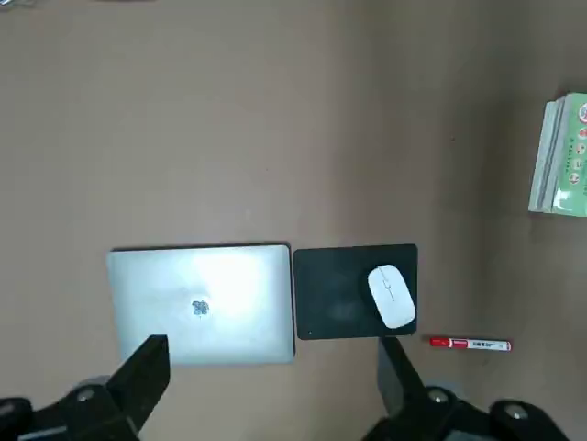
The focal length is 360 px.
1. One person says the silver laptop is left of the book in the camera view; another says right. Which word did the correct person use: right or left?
Left.
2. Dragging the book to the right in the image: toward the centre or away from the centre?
Away from the centre.
